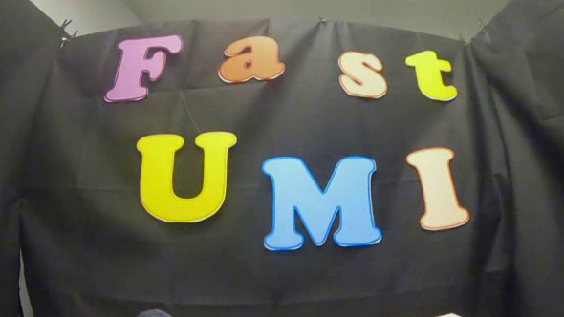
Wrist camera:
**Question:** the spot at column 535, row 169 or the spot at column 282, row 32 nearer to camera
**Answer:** spot at column 535, row 169

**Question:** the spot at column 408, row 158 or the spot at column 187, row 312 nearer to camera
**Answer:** spot at column 187, row 312

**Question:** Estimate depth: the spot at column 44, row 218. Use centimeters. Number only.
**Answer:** 72.0

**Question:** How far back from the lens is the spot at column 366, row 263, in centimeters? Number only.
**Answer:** 76.9

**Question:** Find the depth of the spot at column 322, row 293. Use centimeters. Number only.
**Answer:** 74.4

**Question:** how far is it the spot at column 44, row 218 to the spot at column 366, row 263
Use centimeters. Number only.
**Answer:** 98.3

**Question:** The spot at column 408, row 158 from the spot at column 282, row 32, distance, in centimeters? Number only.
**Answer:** 63.9

